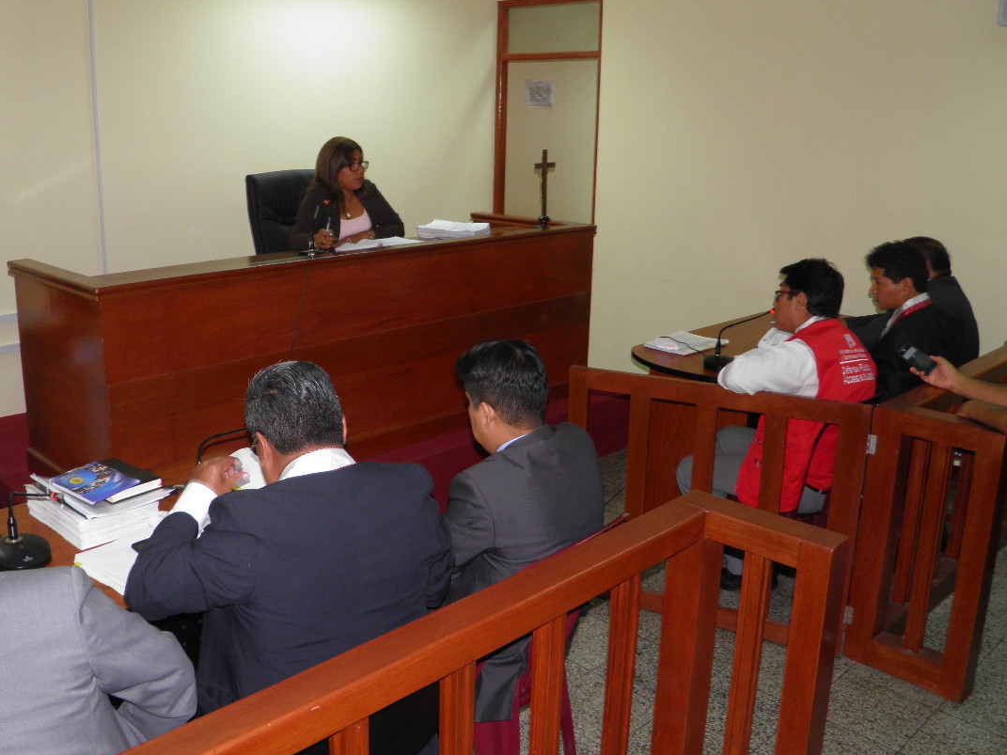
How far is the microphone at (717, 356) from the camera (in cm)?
409.2
